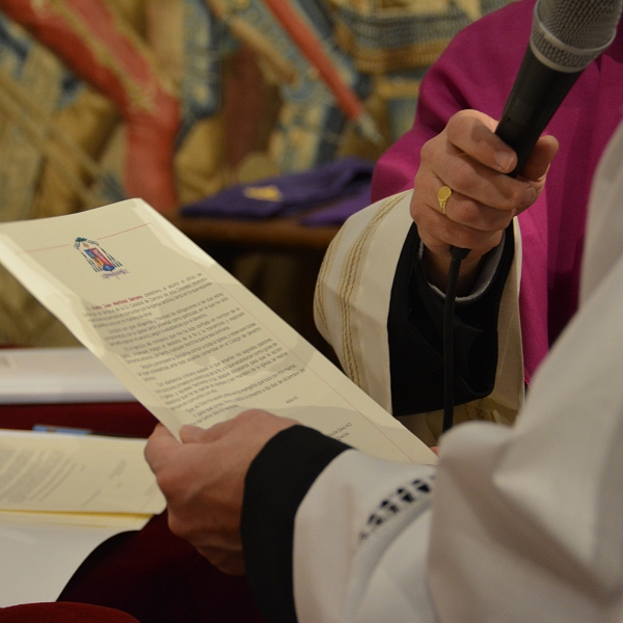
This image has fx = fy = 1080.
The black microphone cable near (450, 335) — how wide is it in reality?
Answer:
5 millimetres
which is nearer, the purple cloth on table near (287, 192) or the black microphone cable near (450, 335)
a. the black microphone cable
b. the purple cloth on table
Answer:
a.
